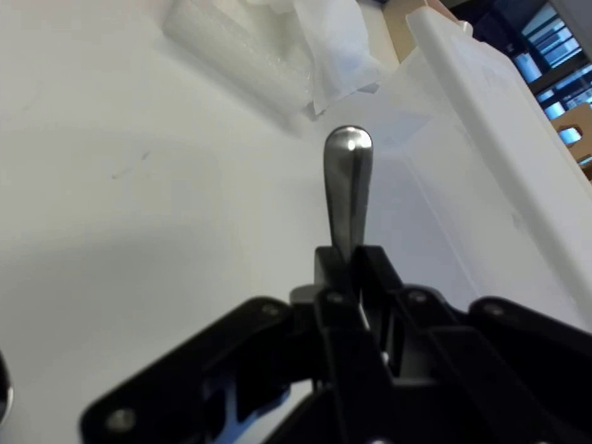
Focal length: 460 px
1. From the image, estimate how long the silver spoon near (349, 188) really is.
5.0 cm
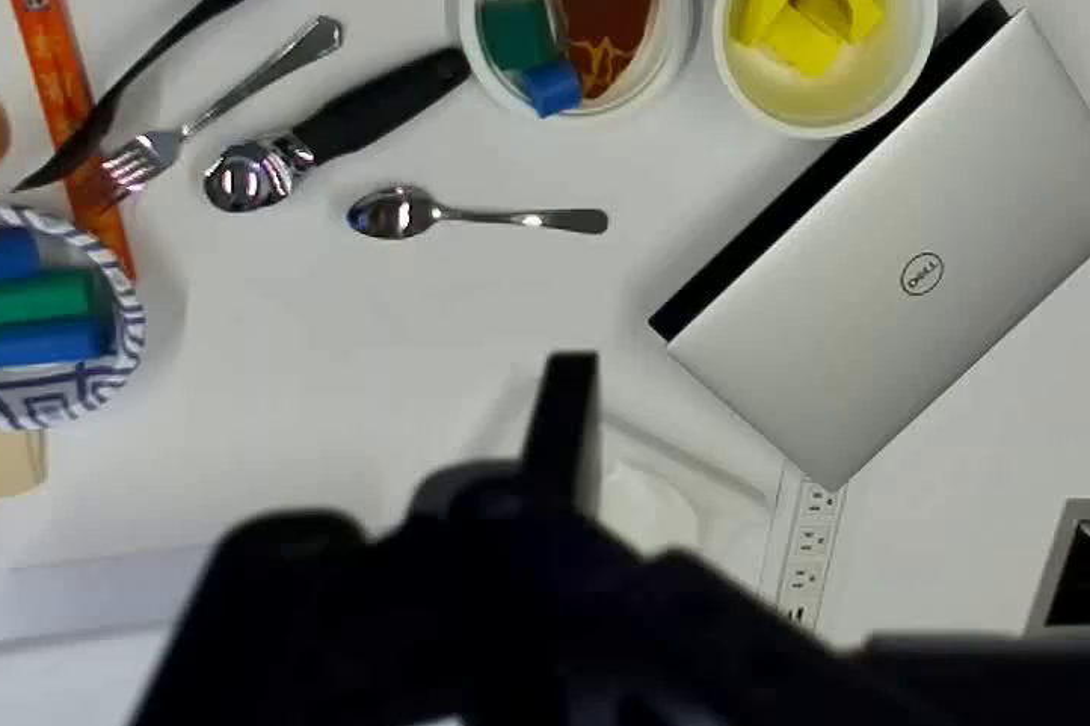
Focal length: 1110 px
2. From the image, estimate how long the silver laptop near (908, 252) really is.
34.0 cm
